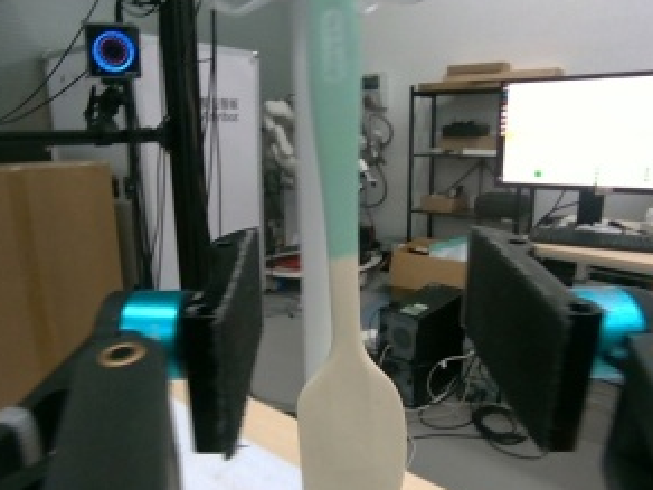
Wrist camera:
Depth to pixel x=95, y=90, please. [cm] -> The z-distance from the camera to pixel x=95, y=90 is 126.7cm.
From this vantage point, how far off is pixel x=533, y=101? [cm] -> Measured from the camera, pixel x=533, y=101 is 159.2cm away.
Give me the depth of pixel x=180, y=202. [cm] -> From the viewpoint of this photo, pixel x=180, y=202 is 146.6cm away.
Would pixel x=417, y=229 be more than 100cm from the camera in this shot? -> yes
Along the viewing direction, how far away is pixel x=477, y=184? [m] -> From the lens, pixel x=477, y=184 is about 3.161m away.
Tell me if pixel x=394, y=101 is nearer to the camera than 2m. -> no
